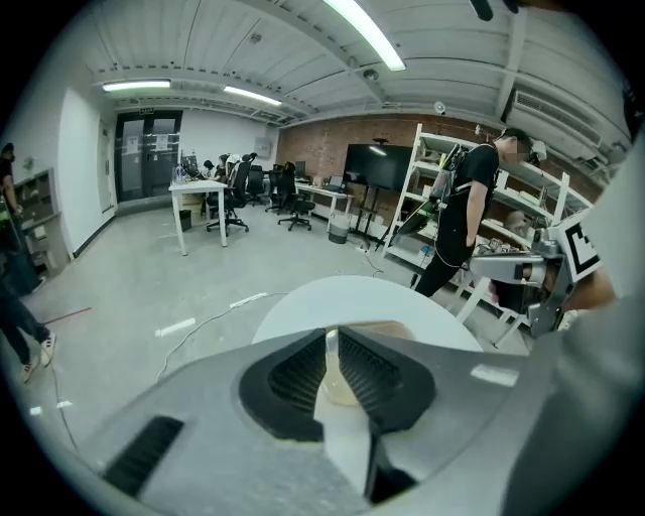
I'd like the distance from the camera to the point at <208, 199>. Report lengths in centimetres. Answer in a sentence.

Along the camera's viewing axis, the point at <208, 199> is 182.6 cm out.

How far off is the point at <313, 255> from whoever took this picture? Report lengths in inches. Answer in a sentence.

From the viewpoint of this photo, the point at <313, 255> is 76.3 in away.

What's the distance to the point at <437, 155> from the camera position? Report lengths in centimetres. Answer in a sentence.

The depth of the point at <437, 155> is 157.5 cm.

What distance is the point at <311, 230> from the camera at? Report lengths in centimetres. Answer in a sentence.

In camera coordinates, the point at <311, 230> has a depth of 281.1 cm.

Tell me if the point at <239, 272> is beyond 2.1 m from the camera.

no

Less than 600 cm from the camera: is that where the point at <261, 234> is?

yes

